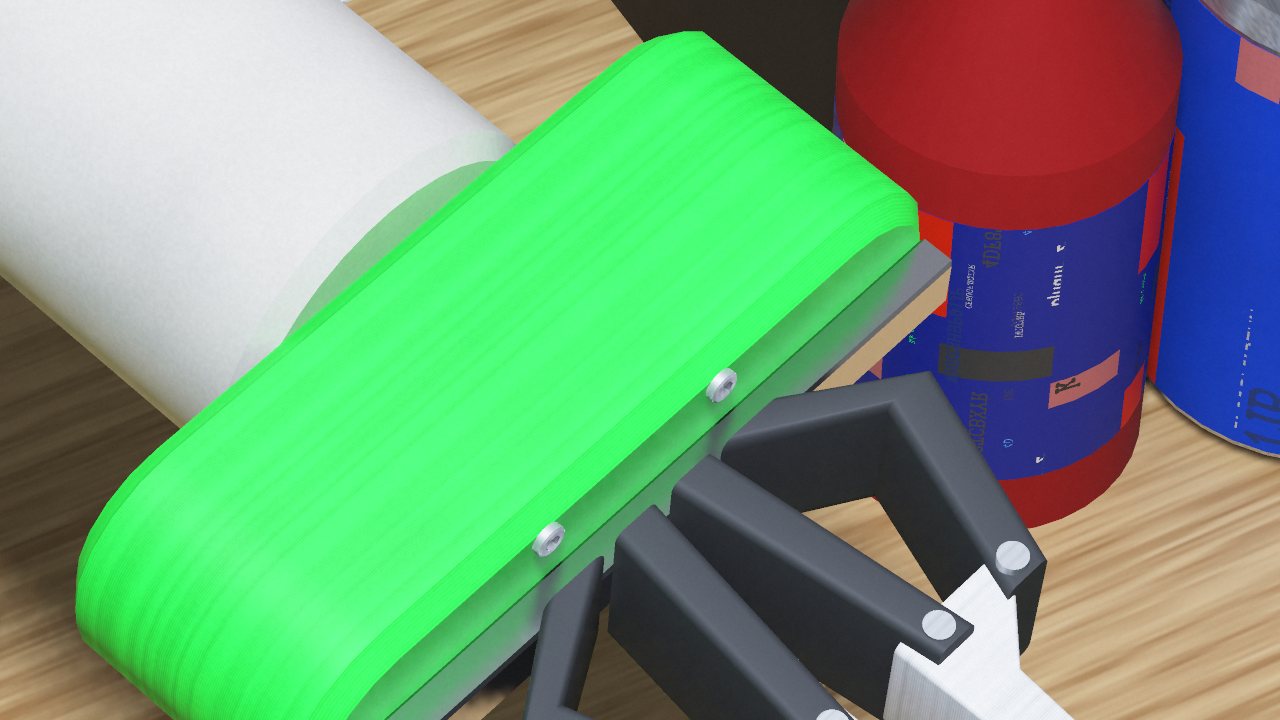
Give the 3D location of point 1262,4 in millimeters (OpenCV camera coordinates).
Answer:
(106, -60, 980)

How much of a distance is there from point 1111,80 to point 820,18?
11.5 centimetres

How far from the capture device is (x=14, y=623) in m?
1.029

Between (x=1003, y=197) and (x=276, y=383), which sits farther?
(x=1003, y=197)

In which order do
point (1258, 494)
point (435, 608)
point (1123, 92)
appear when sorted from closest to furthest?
point (435, 608)
point (1123, 92)
point (1258, 494)

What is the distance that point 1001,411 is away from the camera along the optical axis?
1.020m

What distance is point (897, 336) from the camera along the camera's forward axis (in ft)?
2.648

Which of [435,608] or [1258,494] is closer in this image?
[435,608]

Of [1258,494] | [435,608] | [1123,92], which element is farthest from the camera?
[1258,494]

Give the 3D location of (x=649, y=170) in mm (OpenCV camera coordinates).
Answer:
(1, -26, 793)

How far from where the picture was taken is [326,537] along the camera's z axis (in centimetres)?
75.9

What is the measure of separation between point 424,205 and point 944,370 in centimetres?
24.3

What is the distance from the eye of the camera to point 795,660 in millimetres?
761

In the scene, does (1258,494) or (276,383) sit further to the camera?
(1258,494)

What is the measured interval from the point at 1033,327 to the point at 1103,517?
0.059 metres

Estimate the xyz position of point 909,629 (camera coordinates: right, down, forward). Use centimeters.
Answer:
(3.6, 3.6, 76.4)

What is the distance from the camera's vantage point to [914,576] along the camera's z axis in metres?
1.038

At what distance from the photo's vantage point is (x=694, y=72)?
80.3cm

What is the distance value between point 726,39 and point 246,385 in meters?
0.340

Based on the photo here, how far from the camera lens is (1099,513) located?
3.440 feet

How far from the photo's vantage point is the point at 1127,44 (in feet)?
3.201

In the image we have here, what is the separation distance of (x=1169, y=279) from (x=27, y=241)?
0.302 metres

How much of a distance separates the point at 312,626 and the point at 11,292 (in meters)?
0.340
